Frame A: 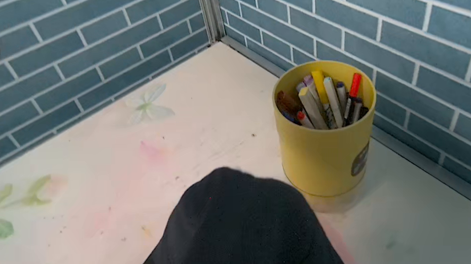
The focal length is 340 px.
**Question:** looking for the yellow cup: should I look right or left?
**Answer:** right

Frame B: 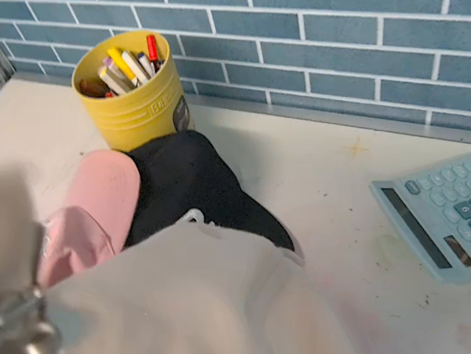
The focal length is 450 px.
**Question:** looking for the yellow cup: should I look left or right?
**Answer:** left

